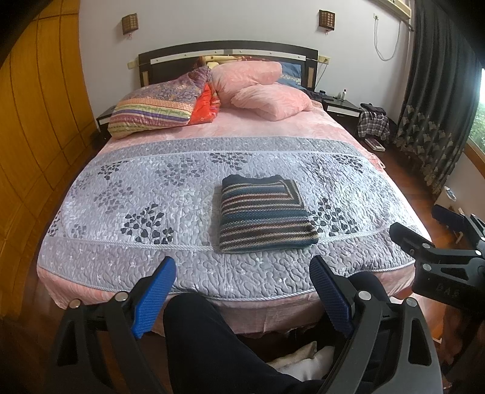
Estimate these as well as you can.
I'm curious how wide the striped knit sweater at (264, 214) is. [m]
Somewhere near 0.260 metres.
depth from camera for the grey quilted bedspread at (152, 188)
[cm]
About 63.2 centimetres from the camera.
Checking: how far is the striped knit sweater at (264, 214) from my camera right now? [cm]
It's 51.6 centimetres away.
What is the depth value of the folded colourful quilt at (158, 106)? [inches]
Maybe 30.2 inches.
